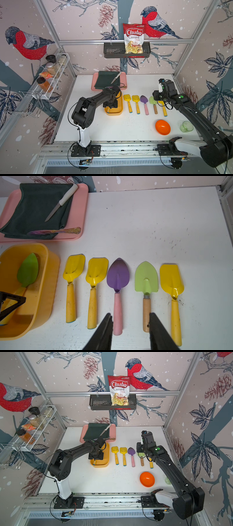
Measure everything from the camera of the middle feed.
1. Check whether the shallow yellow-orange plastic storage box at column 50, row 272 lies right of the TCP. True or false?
False
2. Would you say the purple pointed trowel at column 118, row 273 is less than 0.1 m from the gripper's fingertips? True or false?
False
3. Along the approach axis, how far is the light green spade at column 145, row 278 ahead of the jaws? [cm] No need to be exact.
19 cm
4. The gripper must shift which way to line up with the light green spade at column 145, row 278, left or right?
Right
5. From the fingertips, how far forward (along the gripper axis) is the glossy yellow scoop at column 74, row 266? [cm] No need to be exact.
22 cm
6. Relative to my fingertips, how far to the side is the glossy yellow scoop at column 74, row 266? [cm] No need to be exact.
Left: 18 cm
